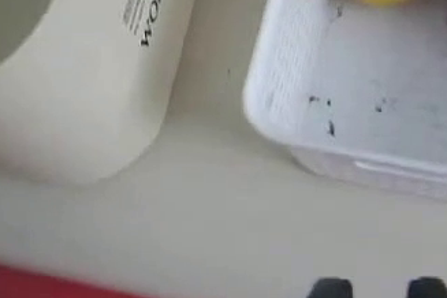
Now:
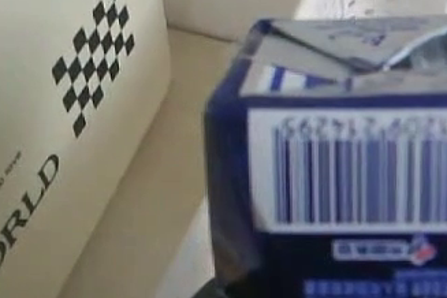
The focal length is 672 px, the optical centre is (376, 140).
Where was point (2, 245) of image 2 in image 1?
[155, 2]
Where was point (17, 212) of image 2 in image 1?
out of view
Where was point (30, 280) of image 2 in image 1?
[171, 27]
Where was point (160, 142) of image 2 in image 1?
out of view
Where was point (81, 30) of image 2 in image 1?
out of view
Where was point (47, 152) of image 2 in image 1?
out of view
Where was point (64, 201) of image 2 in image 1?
out of view
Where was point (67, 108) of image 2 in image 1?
out of view
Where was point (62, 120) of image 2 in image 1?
out of view
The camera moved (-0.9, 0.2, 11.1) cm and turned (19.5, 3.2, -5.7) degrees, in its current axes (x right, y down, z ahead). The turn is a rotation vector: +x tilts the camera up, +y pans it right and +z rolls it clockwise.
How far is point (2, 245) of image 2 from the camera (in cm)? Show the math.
Same point in image 1: (155, 2)
Lens distortion: too large to triangulate
Estimated depth ≈ 19.2 cm
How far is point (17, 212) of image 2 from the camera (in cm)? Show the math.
Same point in image 1: out of view, so can't triangulate
Estimated depth ≈ 19.5 cm
